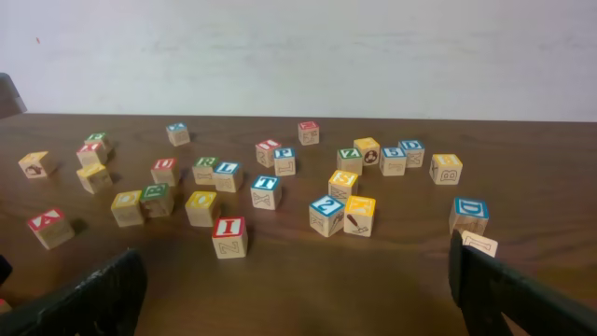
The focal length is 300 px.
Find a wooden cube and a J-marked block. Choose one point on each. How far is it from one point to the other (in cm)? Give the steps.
Wooden cube: at (229, 237), depth: about 29.9 cm
J-marked block: at (446, 164), depth: about 40.0 cm
Offset in the image plane: about 27.5 cm
Depth offset = 40.0 - 29.9 = 10.1 cm
Straight-line distance = sqrt(offset in the image plane^2 + depth offset^2) = sqrt(27.5^2 + 10.1^2) = 29.3 cm
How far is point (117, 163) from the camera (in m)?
0.50
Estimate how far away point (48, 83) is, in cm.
68.6
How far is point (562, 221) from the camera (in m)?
0.34
